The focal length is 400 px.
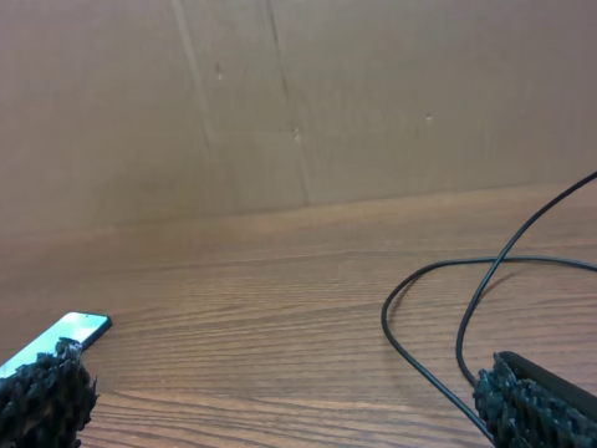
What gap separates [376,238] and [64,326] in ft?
1.269

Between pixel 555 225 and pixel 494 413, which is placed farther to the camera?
pixel 555 225

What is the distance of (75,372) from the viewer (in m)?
0.086

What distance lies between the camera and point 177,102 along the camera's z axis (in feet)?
2.070

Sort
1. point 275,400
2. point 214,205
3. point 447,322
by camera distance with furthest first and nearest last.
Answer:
point 214,205, point 447,322, point 275,400

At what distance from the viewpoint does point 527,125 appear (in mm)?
533

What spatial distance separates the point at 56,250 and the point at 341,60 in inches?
23.05

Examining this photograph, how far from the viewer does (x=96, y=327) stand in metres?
0.445

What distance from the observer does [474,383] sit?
293 mm

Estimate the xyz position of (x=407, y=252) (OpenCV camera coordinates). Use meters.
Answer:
(0.127, 0.033, 0.473)

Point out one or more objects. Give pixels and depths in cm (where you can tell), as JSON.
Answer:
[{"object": "cable", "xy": [468, 314]}, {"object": "brown cardboard wall", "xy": [273, 101], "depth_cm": 59.7}]

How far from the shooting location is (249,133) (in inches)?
24.66

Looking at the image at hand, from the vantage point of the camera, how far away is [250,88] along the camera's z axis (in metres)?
0.596

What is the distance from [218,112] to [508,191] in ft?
1.435

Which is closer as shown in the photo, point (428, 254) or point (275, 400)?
point (275, 400)

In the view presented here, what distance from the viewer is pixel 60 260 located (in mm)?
669

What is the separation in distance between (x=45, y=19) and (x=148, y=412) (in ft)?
2.027

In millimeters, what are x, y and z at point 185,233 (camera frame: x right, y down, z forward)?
(-185, 15, 660)
